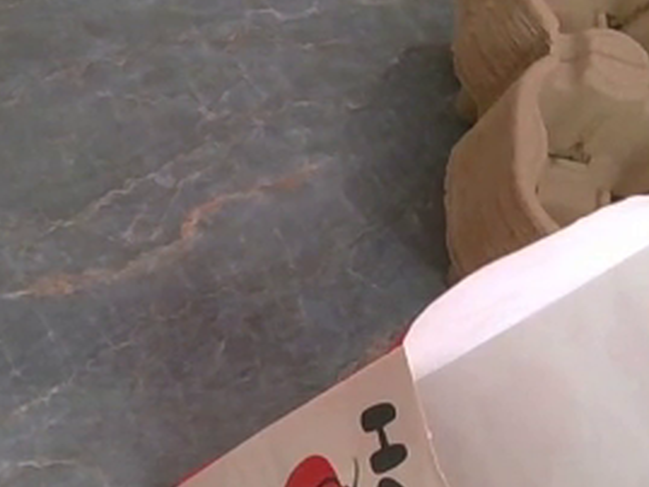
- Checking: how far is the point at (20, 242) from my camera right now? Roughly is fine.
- Depth: 44 centimetres.
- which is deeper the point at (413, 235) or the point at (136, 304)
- the point at (413, 235)
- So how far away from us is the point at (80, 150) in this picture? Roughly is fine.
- About 47 centimetres from the camera.
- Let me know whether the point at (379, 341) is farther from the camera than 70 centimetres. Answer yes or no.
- No.
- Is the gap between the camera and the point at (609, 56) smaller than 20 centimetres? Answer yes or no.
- No.
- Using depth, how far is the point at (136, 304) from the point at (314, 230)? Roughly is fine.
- roughly 11 centimetres
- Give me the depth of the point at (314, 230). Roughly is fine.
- That's 50 centimetres.
